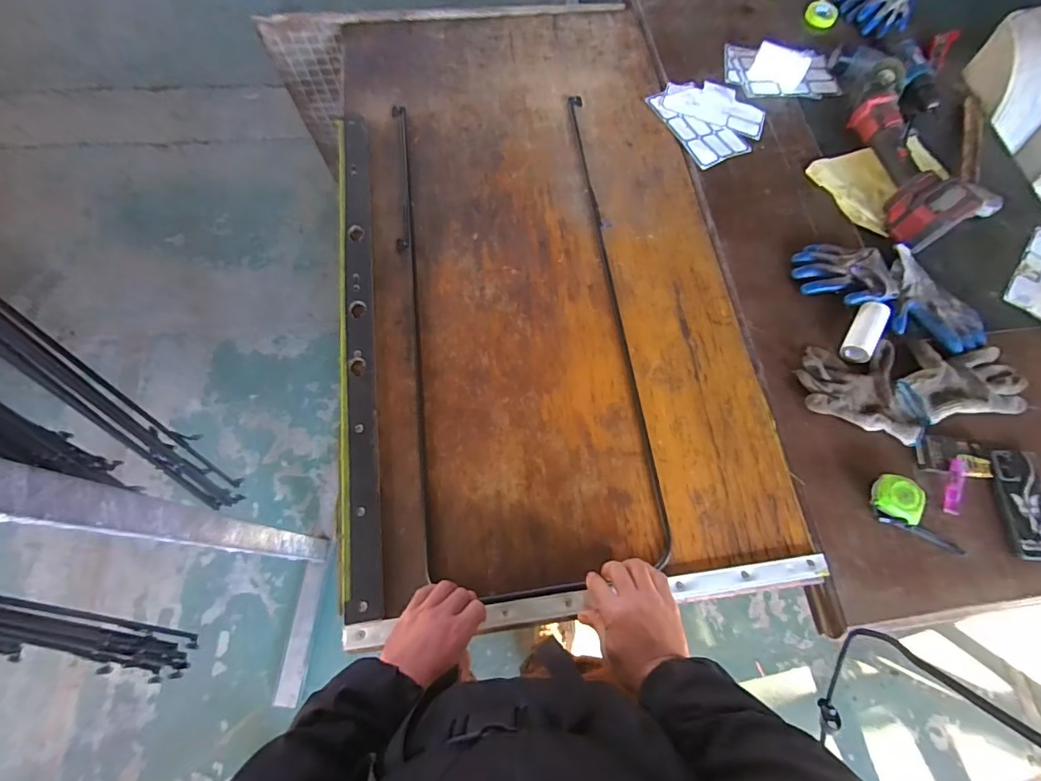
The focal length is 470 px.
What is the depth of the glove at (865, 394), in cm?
71.2
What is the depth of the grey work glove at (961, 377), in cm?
73.4
